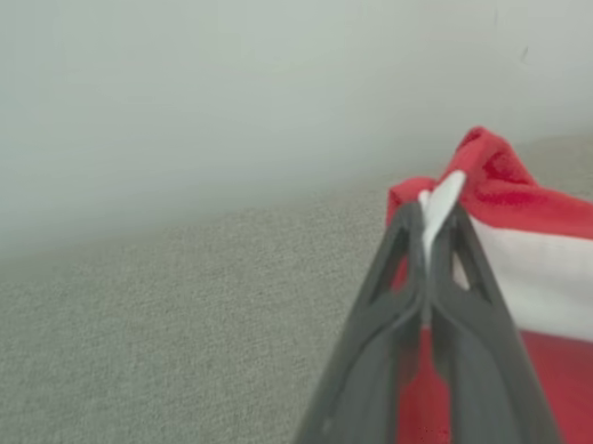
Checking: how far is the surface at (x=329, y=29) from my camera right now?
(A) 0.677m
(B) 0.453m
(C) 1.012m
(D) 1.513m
(B)

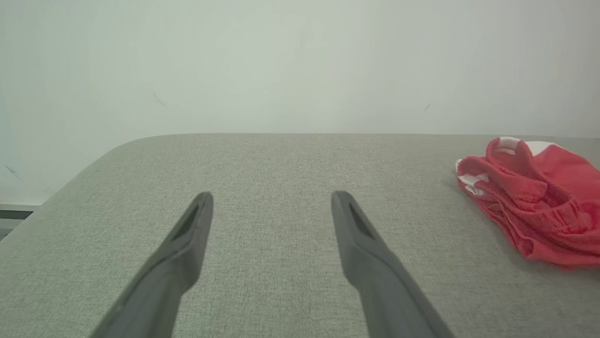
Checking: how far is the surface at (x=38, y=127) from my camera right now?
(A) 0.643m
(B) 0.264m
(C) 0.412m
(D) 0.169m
(A)

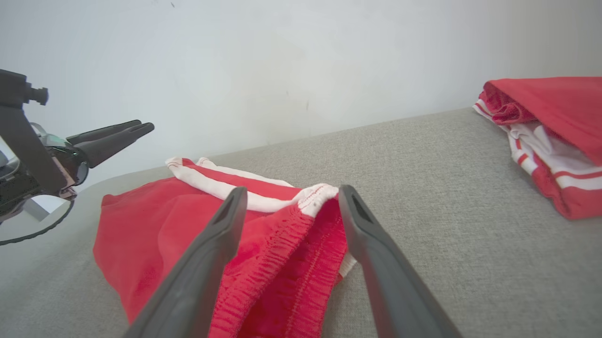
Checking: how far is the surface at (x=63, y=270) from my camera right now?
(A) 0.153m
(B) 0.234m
(B)

